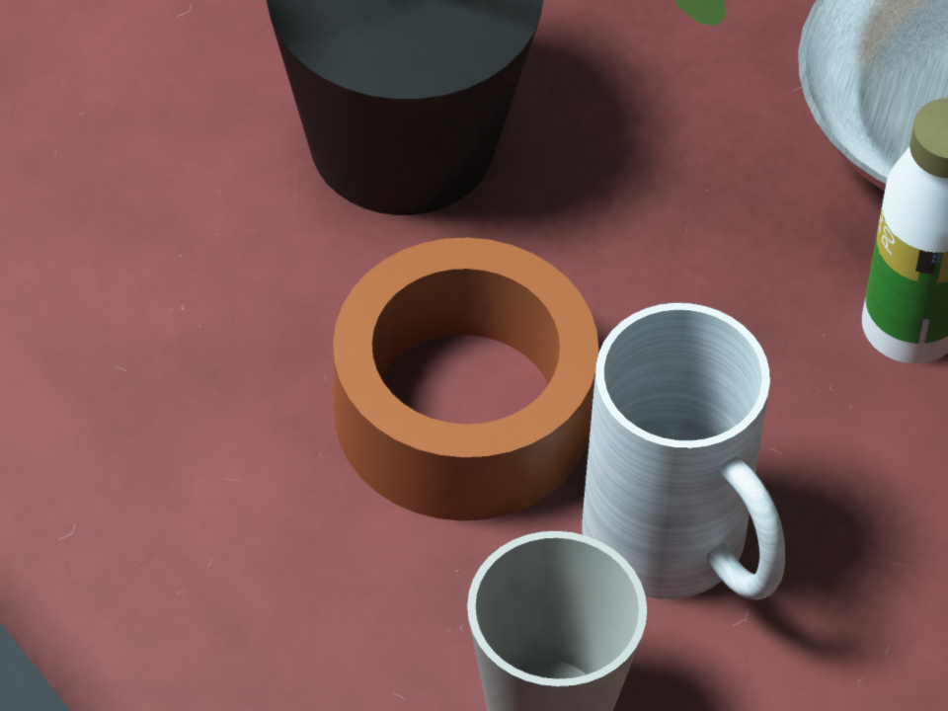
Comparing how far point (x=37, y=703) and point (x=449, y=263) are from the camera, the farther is point (x=449, y=263).
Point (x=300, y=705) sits 5.1 ft from the camera.
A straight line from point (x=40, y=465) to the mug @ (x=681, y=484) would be 0.9 ft long.
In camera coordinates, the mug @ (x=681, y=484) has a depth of 5.0 ft.
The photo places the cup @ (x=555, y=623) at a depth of 5.1 ft.
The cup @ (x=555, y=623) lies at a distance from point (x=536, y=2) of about 0.9 ft.
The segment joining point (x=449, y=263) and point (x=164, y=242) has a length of 0.4 ft.
